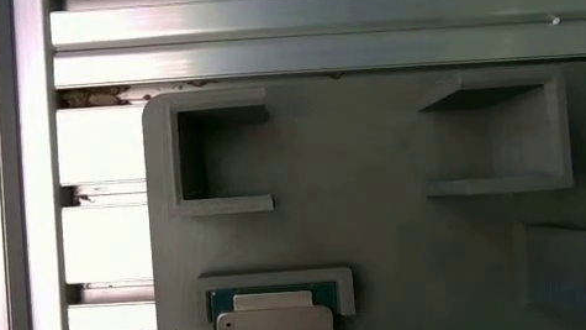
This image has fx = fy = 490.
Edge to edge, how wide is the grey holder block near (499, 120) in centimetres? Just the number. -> 4.7
